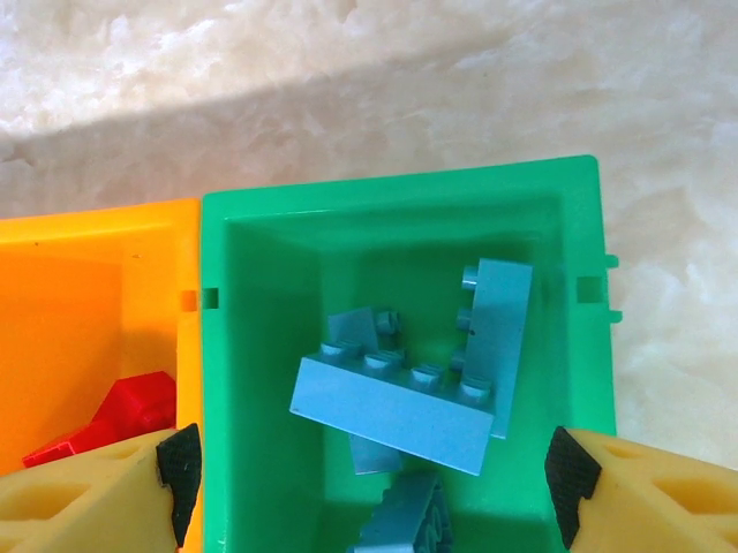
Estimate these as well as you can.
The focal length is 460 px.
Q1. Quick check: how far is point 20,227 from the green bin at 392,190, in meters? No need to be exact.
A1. about 0.15 m

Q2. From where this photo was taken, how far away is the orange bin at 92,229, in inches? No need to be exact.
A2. about 6 in

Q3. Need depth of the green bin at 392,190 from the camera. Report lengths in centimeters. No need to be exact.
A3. about 13 cm

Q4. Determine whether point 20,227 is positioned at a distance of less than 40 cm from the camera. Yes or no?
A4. yes

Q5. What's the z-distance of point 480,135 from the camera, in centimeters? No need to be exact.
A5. about 20 cm

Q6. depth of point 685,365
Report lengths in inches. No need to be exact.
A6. about 7 in

